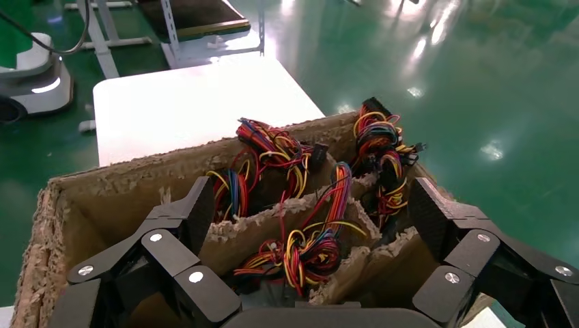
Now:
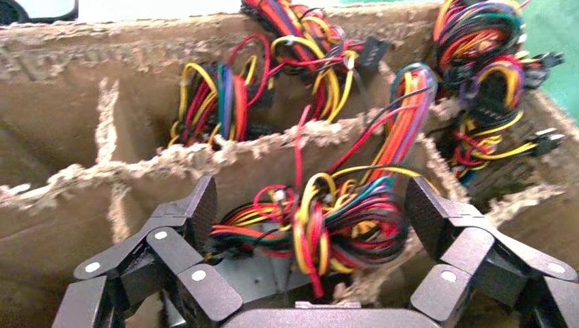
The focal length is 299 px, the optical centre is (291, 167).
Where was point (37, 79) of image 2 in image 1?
[120, 192]
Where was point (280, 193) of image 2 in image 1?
[274, 244]
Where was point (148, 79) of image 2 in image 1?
[184, 182]
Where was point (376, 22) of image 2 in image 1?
[321, 129]
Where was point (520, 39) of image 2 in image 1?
[399, 139]
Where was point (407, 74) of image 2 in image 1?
[337, 168]
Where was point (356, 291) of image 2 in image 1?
[320, 292]
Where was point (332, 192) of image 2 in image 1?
[304, 240]
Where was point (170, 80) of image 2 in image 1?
hidden
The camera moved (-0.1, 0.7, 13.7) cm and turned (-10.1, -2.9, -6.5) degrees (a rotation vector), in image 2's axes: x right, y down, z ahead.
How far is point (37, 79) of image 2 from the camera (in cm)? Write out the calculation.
Same point in image 1: (120, 192)
Lens distortion: small
Corrected for the turn = (120, 192) rotated by (10.1, 2.9, 6.5) degrees = (140, 121)
Shift in x = 140 - 37 = 103 px
Pixels from centre = 140 - 291 = -151 px
Depth = (focal length · move right - pixels from centre · move ahead) / shift = (299 · (-0.1) - (-151) · 13.7) / 103 = (-29.9 - (-2068.7)) / 103 = 2038.8 / 103 = 19.8 cm
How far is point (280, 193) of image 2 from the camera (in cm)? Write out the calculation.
Same point in image 1: (274, 244)
Lens distortion: small
Corrected for the turn = (274, 244) rotated by (10.1, 2.9, 6.5) degrees = (284, 188)
Shift in y = 188 - 193 = -5 px, too small to triangulate
Estimated depth ≈ 18.9 cm
